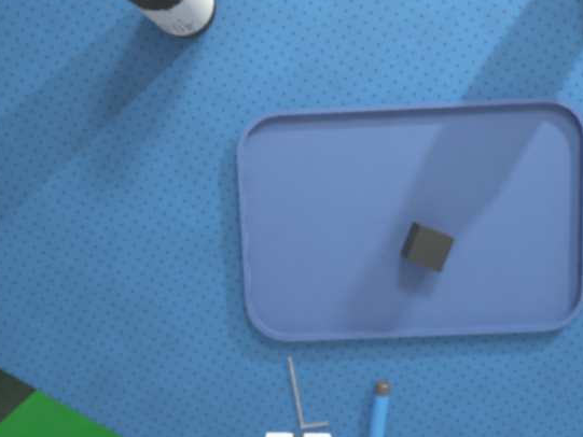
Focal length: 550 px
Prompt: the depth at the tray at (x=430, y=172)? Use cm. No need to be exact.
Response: 42

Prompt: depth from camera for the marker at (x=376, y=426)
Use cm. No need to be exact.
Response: 44

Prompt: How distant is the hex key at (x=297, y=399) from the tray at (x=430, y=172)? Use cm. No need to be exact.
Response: 21

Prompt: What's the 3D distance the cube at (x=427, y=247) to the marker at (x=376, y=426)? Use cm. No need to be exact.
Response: 15

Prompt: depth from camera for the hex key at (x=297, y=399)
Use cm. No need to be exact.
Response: 44

